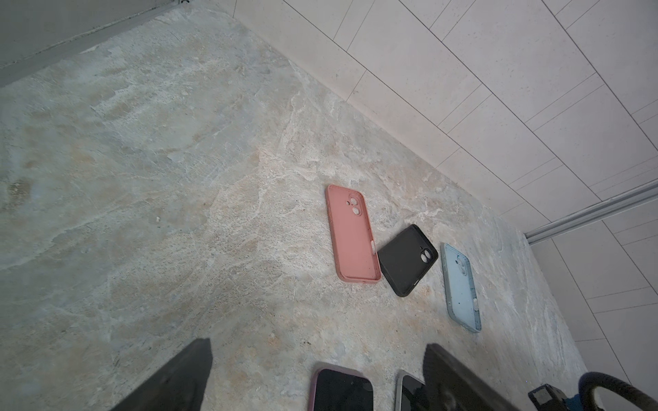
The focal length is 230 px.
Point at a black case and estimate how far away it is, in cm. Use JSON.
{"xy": [408, 259], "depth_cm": 39.3}
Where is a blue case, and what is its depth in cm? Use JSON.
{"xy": [461, 286], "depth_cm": 43.8}
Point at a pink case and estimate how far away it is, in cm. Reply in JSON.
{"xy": [352, 235], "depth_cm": 35.4}
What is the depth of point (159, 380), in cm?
7.0
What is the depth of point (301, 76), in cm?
51.1
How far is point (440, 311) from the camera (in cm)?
37.8
